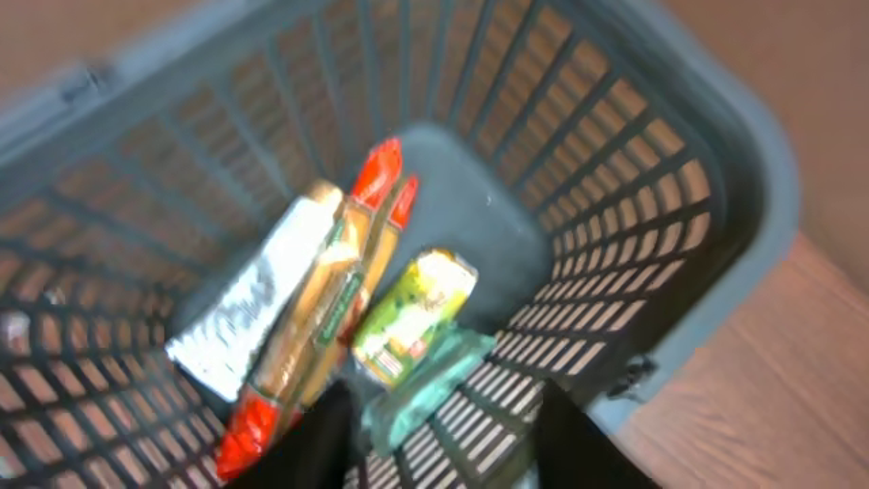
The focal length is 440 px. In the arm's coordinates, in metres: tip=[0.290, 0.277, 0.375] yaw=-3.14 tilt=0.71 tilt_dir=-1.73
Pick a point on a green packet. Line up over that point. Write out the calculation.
Green packet: at (409, 318)
Spot straight below the gripper: (386, 366)
Error right in the picture ~ 0.019 m
Error up in the picture ~ 0.043 m
Picture right, in the arm's axes = (cos(yaw), sin(yaw)) = (cos(-3.14), sin(-3.14)) = (-1.000, -0.002)
Picture up, in the arm's axes = (-sin(yaw), cos(yaw)) = (0.002, -1.000)
Move = error right * picture right + error up * picture up = 0.019 * (-1.000, -0.002) + 0.043 * (0.002, -1.000) = (-0.019, -0.043) m
Goal = tip + move = (0.290, 0.277) + (-0.019, -0.043) = (0.271, 0.234) m
Length of the move = sqrt((-0.019)**2 + (-0.043)**2) = 0.047 m
Lined up before moving (within 0.02 m)? 0.047 >= 0.02, so no
